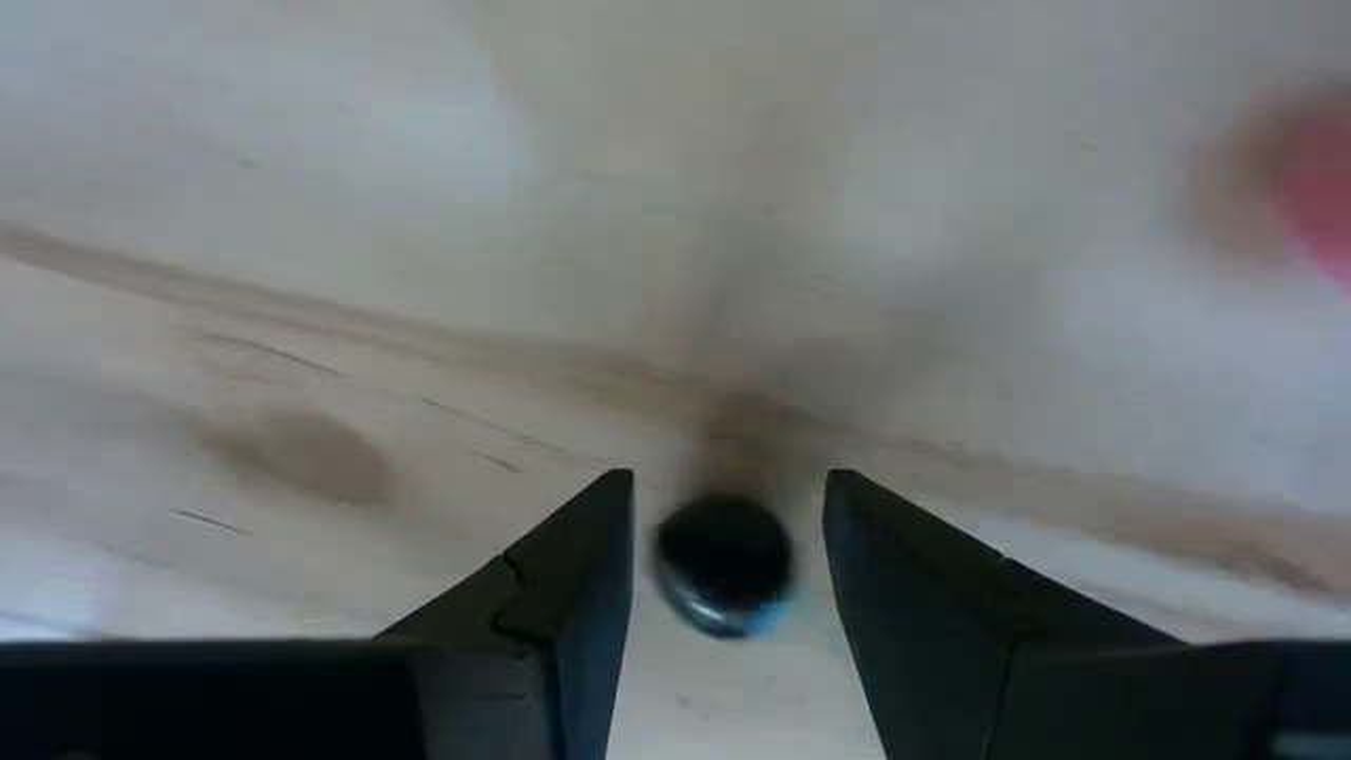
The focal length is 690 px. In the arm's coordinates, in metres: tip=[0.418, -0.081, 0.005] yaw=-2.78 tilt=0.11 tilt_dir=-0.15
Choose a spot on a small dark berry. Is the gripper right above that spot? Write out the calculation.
Small dark berry: pixel (725, 560)
Spot straight below the gripper: (745, 468)
Gap right in the image ≈ -0.004 m
Gap up in the image ≈ -0.013 m
Image right, in the arm's axes = (cos(yaw), sin(yaw)) = (cos(-2.78), sin(-2.78)) = (-0.935, -0.354)
Image up, in the arm's axes = (-sin(yaw), cos(yaw)) = (0.354, -0.935)
Move = gap right · image right + gap up · image up = -0.004 · (-0.935, -0.354) + (-0.013) · (0.354, -0.935) = (-0.001, 0.014) m
New position = tip + move = (0.418, -0.081) + (-0.001, 0.014) = (0.417, -0.067) m
Distance to move = √((-0.001)² + 0.014²) = 0.014 m
Lined up (within 0.02 m)? 0.014 < 0.02, so yes
